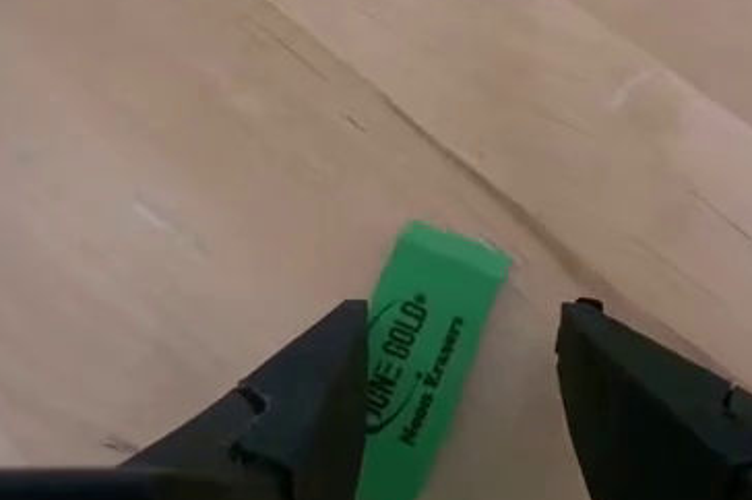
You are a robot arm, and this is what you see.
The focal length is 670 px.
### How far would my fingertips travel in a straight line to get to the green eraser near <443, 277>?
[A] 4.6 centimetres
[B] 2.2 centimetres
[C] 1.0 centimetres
[C]

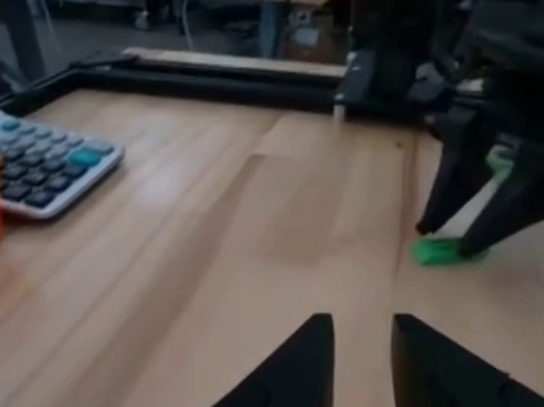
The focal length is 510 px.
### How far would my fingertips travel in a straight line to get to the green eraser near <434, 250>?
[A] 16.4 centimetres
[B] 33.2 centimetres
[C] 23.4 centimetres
[C]

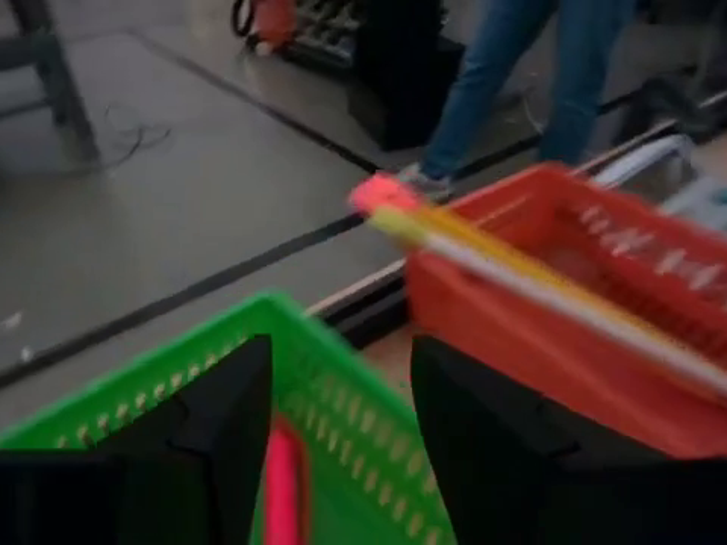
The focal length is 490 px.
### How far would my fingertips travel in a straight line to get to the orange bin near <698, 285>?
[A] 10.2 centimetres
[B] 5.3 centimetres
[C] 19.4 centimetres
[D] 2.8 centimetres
[C]

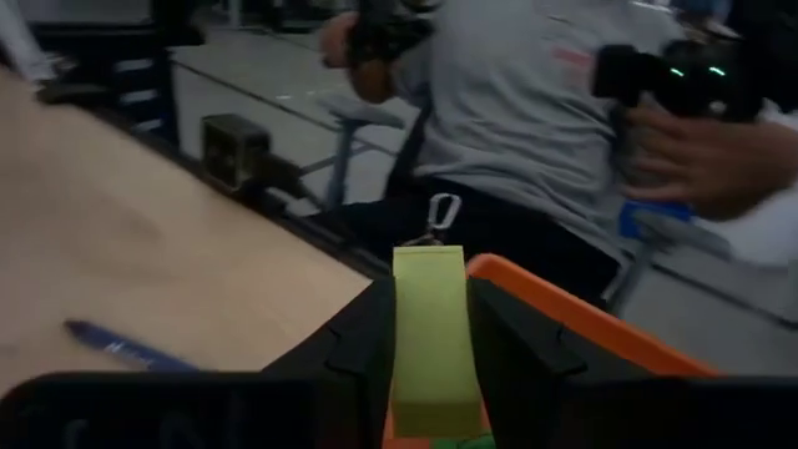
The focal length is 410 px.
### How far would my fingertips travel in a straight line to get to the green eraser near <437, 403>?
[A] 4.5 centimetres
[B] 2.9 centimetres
[B]

